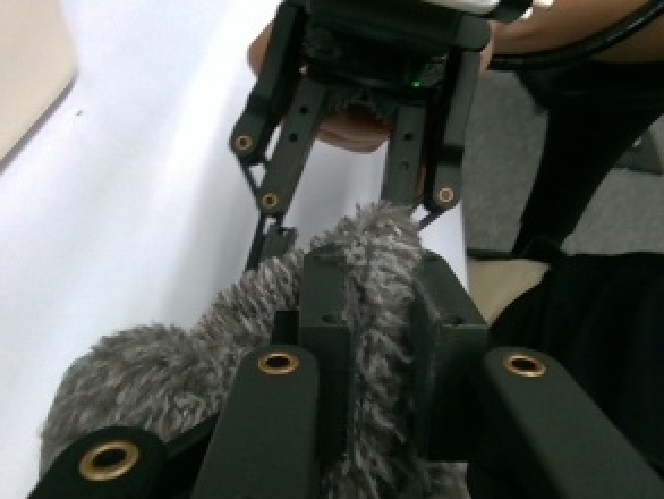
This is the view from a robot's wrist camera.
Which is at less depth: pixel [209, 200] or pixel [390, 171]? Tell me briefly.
Closer: pixel [390, 171]
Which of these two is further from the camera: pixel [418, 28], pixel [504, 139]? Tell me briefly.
Pixel [504, 139] lies farther out.
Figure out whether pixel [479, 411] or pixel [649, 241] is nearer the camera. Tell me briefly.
I'd say pixel [479, 411].
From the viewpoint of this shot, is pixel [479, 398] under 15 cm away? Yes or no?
Yes.
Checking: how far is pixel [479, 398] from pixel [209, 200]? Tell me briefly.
26.4 cm or so.
